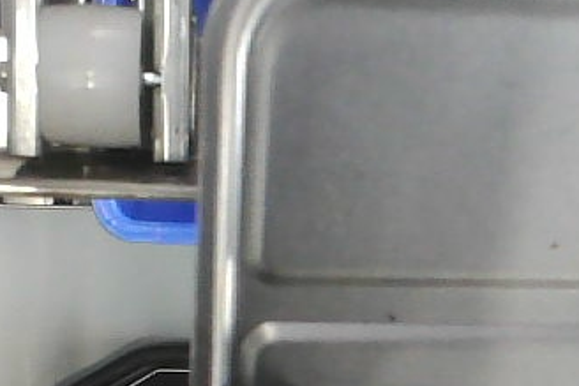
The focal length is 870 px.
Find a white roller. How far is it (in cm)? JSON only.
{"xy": [89, 73], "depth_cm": 20.9}
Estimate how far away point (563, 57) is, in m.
0.113
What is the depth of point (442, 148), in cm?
11.4
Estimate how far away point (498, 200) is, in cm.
11.6
